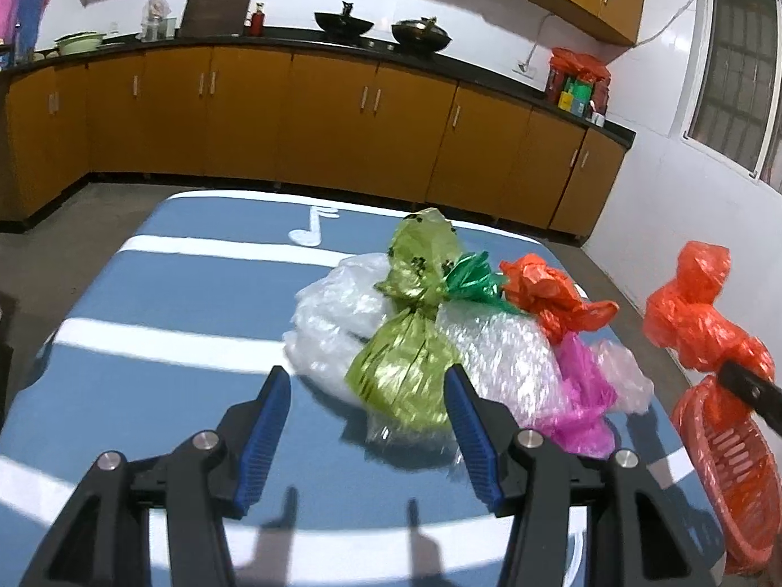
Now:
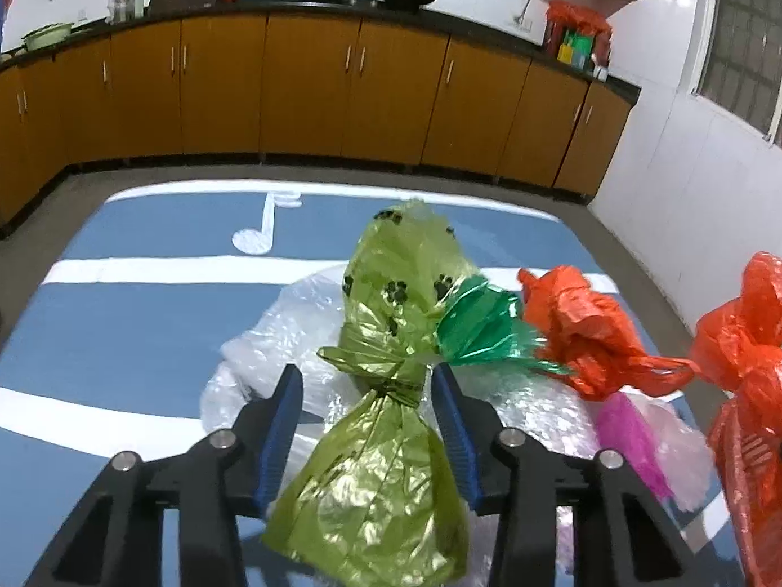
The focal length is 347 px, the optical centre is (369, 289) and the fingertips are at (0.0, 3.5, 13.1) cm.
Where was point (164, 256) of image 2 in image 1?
[233, 240]
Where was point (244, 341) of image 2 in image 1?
[316, 286]
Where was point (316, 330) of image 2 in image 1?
[366, 284]
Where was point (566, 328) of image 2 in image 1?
[529, 288]
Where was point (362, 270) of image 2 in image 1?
[399, 245]
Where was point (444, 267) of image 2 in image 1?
[449, 255]
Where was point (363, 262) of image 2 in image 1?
[399, 241]
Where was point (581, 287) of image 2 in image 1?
[539, 263]
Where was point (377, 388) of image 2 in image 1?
[410, 306]
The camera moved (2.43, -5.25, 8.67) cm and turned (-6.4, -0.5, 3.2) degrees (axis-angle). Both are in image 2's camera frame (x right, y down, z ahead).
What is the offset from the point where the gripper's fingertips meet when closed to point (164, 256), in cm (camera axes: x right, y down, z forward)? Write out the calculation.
Match in image 1: (233, 240)
Lens distortion: too large to triangulate
Depth: about 23.8 cm
Right of the camera: about -16.1 cm
Down from the camera: about -2.6 cm
From the fingertips = (right, down, depth) - fingertips = (-16.1, -2.6, 23.8) - (0.0, 3.5, 13.1) = (-16.1, -6.1, 10.7) cm
Is that point where the fingertips would close? no
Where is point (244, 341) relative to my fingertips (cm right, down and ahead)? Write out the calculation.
Match in image 1: (316, 286)
Lens distortion: small
With the camera's turn undone = (316, 286) rotated by (6.4, 0.5, -3.2) degrees = (318, 250)
Parallax in y = 250 - 341 = -91 px
Pixels from centre = 250 - 289 = -39 px
Depth = (focal length * move down - pixels from centre * move ahead) / parallax = (347 * (-5.25) - (-39) * 8.67) / (-91) = (-1821.75 - (-338.13)) / (-91) = -1483.62 / (-91) = 16.3 cm
Right of the camera: about -6.2 cm
Down from the camera: about 2.6 cm
From the fingertips = (right, down, depth) - fingertips = (-6.2, 2.6, 16.3) - (0.0, 3.5, 13.1) = (-6.2, -0.9, 3.2) cm
Is that point where the fingertips would close? no
